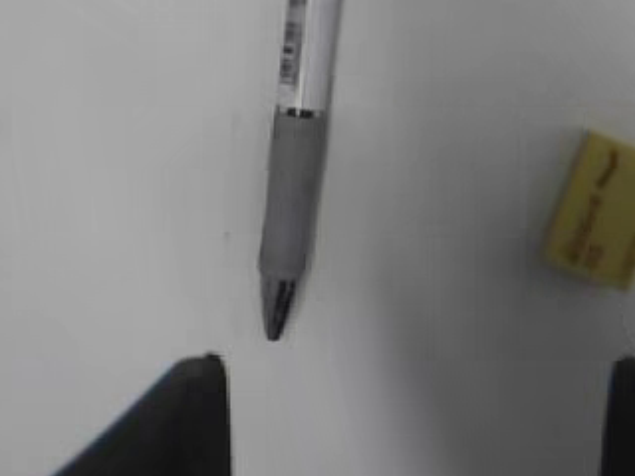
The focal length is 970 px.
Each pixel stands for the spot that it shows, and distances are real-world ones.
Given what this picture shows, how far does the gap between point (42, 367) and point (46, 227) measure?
1.35 inches

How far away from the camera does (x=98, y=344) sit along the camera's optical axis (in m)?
0.242

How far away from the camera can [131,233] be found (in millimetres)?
236

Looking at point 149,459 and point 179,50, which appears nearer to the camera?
point 149,459

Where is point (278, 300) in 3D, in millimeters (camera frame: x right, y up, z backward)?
(-9, -14, -230)

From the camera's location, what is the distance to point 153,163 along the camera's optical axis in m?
0.232

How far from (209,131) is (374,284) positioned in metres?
0.053

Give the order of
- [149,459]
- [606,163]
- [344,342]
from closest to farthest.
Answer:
[149,459] < [606,163] < [344,342]

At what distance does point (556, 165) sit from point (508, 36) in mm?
32

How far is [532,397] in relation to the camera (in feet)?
0.774

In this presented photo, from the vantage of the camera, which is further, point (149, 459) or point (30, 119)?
point (30, 119)

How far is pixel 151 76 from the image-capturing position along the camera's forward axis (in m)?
0.228

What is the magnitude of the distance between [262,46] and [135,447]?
143mm

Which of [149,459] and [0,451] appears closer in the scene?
[149,459]

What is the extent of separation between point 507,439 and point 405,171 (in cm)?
7.0

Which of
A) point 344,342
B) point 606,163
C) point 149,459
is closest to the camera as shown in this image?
point 149,459

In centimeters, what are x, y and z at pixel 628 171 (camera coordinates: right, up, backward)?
(6.9, 1.5, -21.3)

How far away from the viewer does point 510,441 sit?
23.9cm

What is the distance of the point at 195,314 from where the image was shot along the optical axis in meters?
0.238

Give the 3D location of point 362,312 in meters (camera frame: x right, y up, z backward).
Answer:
(0.011, -0.018, -0.235)

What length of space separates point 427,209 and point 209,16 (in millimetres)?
67

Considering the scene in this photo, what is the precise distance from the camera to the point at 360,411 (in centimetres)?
24.0

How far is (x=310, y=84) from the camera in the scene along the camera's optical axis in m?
0.216
